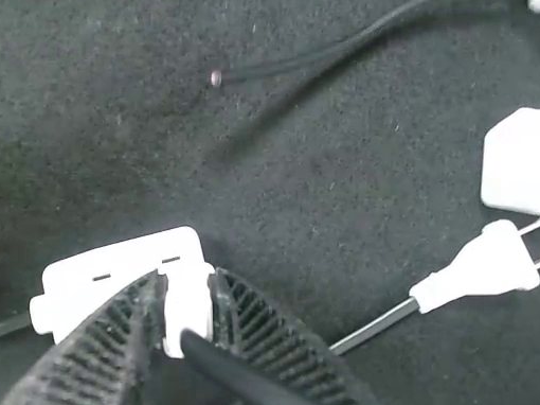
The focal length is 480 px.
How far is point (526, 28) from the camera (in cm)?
18.3
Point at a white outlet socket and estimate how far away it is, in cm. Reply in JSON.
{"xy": [103, 287], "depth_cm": 14.8}
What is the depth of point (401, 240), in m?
0.169
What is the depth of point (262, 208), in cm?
16.8
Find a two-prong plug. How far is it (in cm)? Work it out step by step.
Location: (479, 270)
Opposite edges: (480, 235), (494, 295)
Size in pixels = sqrt((494 - 480)**2 + (295 - 235)**2) = 62 px
Physical size ~ 2.1 cm
Depth = focal length * physical size / size in pixels = 480 * 2.1 / 62 = 16.3 cm
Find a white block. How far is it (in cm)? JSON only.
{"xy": [526, 165], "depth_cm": 15.9}
